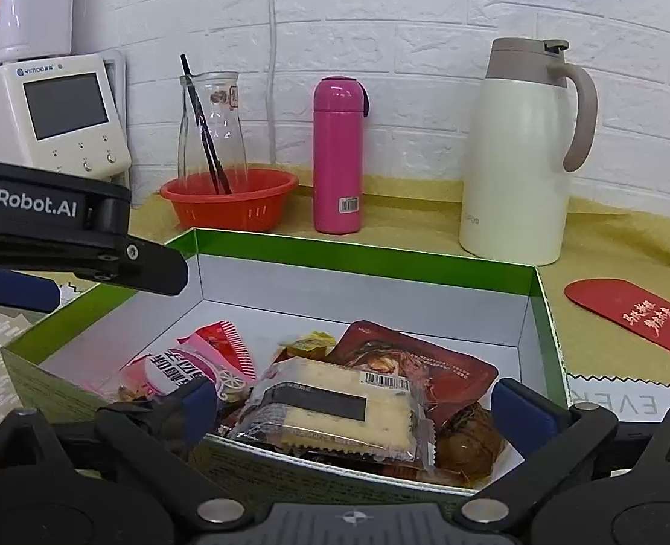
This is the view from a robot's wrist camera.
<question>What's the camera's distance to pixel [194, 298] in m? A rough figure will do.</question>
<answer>0.38 m</answer>
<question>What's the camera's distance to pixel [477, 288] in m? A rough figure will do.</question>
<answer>0.32 m</answer>
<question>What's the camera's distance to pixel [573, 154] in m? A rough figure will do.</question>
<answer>0.41 m</answer>
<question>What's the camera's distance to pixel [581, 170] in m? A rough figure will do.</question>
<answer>0.54 m</answer>
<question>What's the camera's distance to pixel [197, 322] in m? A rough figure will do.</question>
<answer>0.36 m</answer>
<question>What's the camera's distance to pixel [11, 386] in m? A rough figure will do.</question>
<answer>0.27 m</answer>
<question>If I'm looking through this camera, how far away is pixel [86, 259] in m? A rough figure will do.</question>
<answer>0.12 m</answer>
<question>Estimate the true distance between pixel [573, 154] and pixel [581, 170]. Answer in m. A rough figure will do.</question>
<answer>0.16 m</answer>
